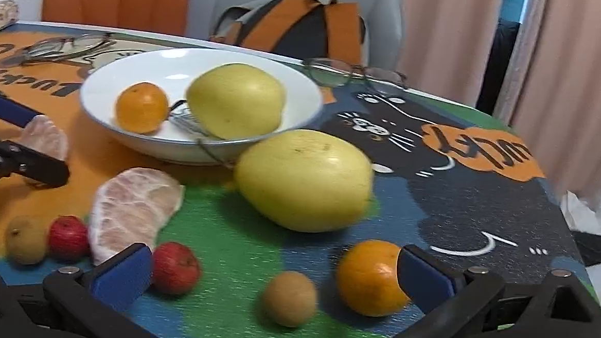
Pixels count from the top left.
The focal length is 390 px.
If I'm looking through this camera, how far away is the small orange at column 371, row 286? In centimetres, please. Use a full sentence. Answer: The small orange at column 371, row 286 has a depth from the camera of 17 cm.
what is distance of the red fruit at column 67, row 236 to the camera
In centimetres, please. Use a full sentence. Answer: The z-distance from the camera to the red fruit at column 67, row 236 is 18 cm.
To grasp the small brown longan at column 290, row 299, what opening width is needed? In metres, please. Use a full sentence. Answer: Measured across, the small brown longan at column 290, row 299 comes to 0.03 m.
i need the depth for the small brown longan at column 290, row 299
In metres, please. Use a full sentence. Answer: The small brown longan at column 290, row 299 has a depth from the camera of 0.16 m.
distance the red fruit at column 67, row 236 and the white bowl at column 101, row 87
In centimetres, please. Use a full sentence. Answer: The estimated distance from the white bowl at column 101, row 87 to the red fruit at column 67, row 236 is 17 cm.
